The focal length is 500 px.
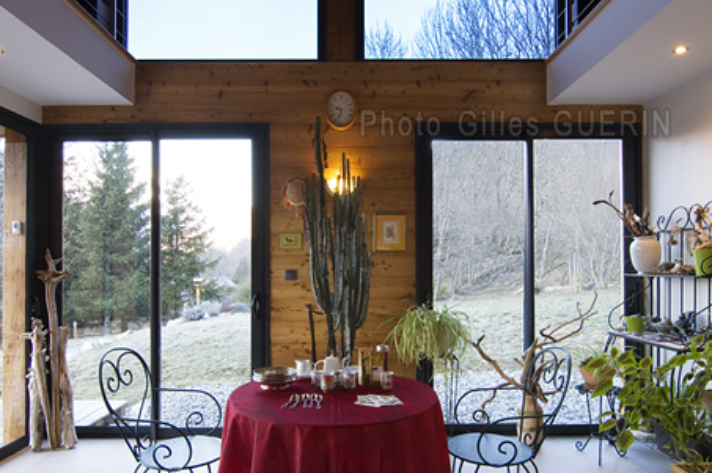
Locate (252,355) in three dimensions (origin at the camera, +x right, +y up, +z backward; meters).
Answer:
(-0.79, -0.91, -3.75)

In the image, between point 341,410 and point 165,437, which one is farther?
point 165,437

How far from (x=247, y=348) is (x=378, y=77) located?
90.3 inches

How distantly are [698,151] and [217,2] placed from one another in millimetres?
3634

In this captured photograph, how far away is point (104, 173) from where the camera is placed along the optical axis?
3.91 metres

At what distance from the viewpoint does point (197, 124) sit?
12.7 feet

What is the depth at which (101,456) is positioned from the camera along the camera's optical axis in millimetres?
3413

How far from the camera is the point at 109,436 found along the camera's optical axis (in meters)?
3.75

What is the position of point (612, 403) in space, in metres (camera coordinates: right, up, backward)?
(1.79, -1.16, -3.40)

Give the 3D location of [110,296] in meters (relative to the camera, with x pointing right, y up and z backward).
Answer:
(-1.90, -0.47, -3.87)

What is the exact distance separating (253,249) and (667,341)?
2.87 meters

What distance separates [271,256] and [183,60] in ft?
5.37

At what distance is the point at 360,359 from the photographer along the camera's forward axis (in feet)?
8.51

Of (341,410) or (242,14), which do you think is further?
(242,14)

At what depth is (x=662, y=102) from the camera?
3722 mm

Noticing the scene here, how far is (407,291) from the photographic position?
3780 mm

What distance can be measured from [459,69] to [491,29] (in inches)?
17.6

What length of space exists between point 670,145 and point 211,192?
3396 mm

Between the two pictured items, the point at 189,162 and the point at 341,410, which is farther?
the point at 189,162

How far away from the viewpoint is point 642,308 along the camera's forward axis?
12.5ft

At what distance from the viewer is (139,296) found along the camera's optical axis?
3.86 meters
